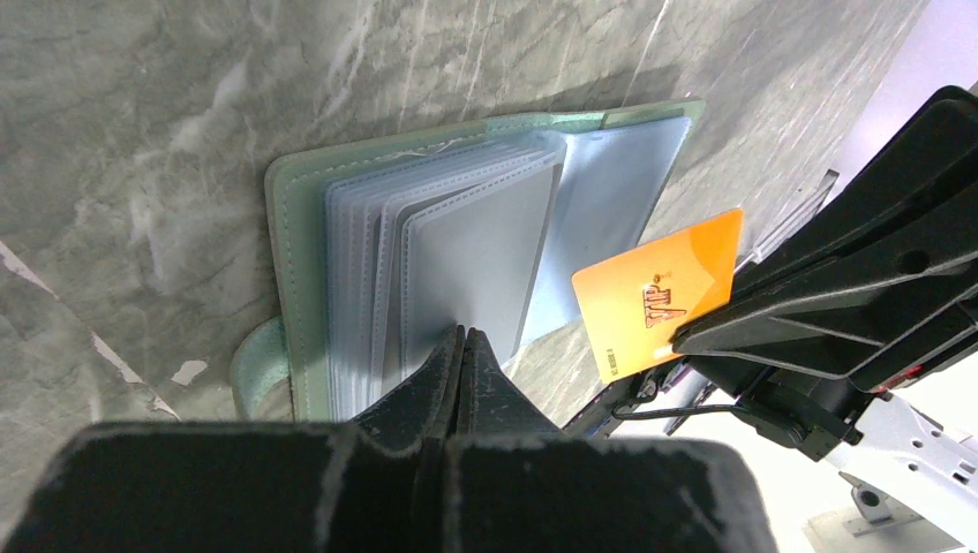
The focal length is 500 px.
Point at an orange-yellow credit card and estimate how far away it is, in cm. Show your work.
Position in the image: (660, 285)
Endpoints: (587, 329), (733, 272)
Size in the image = √((733 − 587)² + (329 − 272)²) = 157 px
True size ≈ 5.3 cm
Distance from the camera = focal length × true size / size in the image = 500 × 5.3 / 157 = 16.9 cm
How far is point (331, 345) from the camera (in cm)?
13.3
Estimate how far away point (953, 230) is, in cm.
15.8
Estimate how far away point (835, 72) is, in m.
0.34
